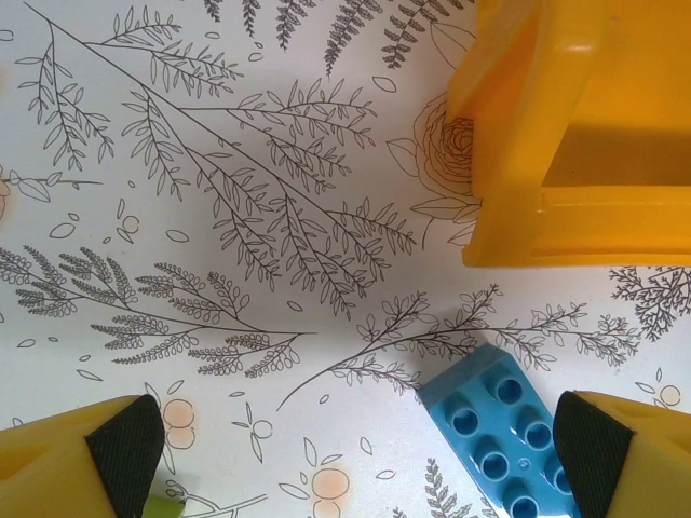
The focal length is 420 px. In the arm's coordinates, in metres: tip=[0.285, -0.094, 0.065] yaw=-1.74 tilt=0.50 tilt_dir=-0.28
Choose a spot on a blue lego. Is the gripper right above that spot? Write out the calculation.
Blue lego: pixel (502, 442)
Where the gripper would land: (347, 365)
Offset right in the image ≈ 0.047 m
Offset up in the image ≈ -0.020 m
Image right, in the arm's axes = (cos(yaw), sin(yaw)) = (cos(-1.74), sin(-1.74)) = (-0.168, -0.986)
Image up, in the arm's axes = (-sin(yaw), cos(yaw)) = (0.986, -0.168)
Move = offset right × image right + offset up × image up = 0.047 × (-0.168, -0.986) + (-0.020) × (0.986, -0.168) = (-0.028, -0.043) m
New position = tip + move = (0.285, -0.094) + (-0.028, -0.043) = (0.257, -0.137) m
Length of the move = √((-0.028)² + (-0.043)²) = 0.051 m
Lined up (within 0.02 m)? 0.051 ≥ 0.02, so no
